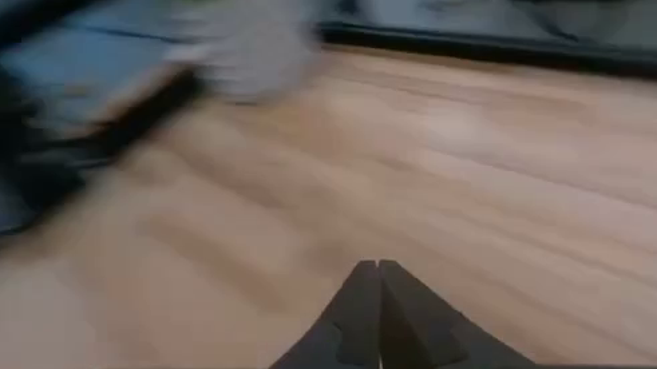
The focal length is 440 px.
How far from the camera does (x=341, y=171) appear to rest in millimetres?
377

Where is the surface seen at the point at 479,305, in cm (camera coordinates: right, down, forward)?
(8.9, 7.2, 25.1)

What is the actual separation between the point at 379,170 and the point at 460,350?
30.6 centimetres

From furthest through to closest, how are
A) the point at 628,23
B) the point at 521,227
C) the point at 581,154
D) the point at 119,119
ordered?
the point at 628,23
the point at 119,119
the point at 581,154
the point at 521,227

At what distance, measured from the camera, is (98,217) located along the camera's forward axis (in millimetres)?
443

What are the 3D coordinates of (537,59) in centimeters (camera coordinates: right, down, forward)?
(19.4, -11.6, 40.0)

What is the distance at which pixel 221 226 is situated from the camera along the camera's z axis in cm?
37.3

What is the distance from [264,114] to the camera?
490 mm

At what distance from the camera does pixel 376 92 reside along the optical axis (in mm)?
451

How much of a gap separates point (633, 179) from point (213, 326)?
0.301m

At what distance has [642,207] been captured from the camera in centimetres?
26.2

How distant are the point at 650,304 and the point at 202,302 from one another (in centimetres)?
28.2

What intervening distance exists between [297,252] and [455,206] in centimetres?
12.1

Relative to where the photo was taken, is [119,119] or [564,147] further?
[119,119]

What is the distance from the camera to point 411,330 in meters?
0.071

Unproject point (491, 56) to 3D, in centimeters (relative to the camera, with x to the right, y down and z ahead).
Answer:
(16.1, -12.6, 42.7)

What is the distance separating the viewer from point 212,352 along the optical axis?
0.934 feet

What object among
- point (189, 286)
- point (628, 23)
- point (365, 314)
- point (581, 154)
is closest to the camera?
point (365, 314)

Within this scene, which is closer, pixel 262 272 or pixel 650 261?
pixel 650 261

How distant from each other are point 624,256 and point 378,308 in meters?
0.235

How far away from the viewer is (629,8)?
1877 millimetres

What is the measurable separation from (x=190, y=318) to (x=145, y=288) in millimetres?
62

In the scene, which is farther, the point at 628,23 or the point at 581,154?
the point at 628,23
